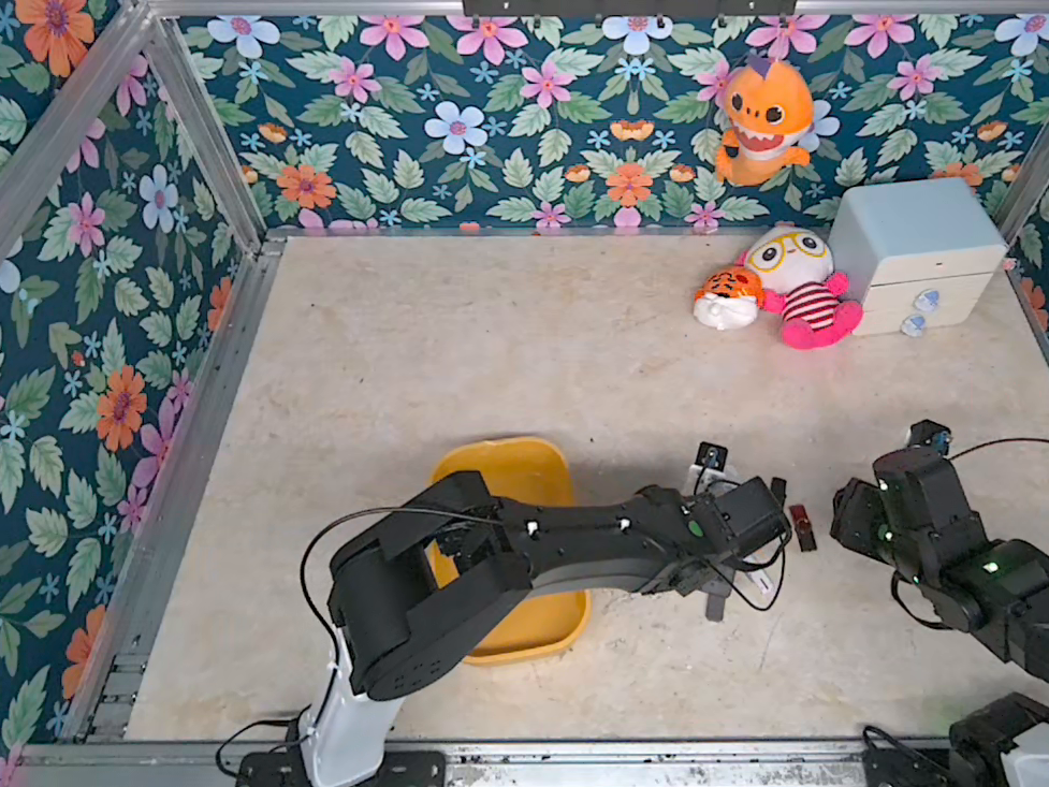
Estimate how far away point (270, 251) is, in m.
1.244
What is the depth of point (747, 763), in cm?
77.6
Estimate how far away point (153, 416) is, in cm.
102.6
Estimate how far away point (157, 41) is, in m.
0.969
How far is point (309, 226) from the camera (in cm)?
126.5
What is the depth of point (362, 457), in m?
0.991
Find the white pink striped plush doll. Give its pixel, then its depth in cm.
(790, 267), 109.4 cm
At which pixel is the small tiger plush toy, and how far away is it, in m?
(730, 295), 1.076 m
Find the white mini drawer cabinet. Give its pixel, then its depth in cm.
(913, 257), 100.8 cm
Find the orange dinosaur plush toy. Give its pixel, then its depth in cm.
(769, 105), 98.2 cm
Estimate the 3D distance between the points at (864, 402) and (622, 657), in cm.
45.9
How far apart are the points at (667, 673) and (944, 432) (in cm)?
37.8
